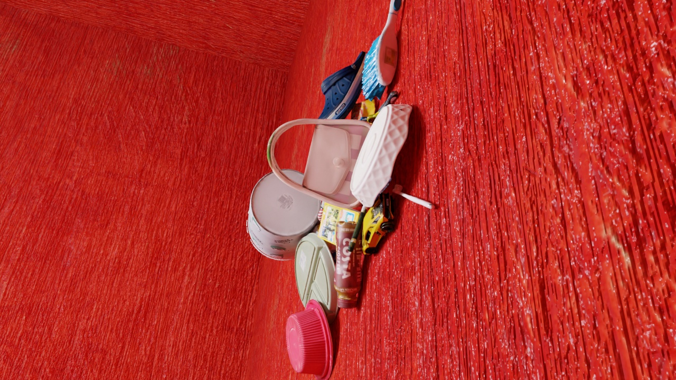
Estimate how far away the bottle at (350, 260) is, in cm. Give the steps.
Edge pixels: (350, 221), (347, 308)
True span ≈ 17.7 cm
Span in pixels = √((350 − 347)² + (308 − 221)²) = 87 px
Focal length ≈ 480 px
Distance = focal length × true span ÷ span in pixels = 480 × 17.7 ÷ 87 = 97.7 cm
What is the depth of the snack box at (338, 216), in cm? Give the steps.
Edge pixels: (341, 207), (332, 244)
True span ≈ 8.6 cm
Span in pixels = √((341 − 332)² + (244 − 207)²) = 38 px
Distance = focal length × true span ÷ span in pixels = 480 × 8.6 ÷ 38 = 108.6 cm
